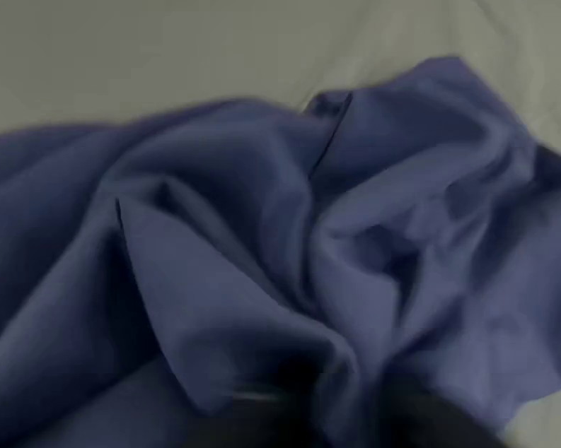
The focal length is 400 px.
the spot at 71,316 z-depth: 11cm.
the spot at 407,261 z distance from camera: 13cm.
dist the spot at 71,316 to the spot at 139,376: 3cm.
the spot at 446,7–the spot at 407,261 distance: 20cm.
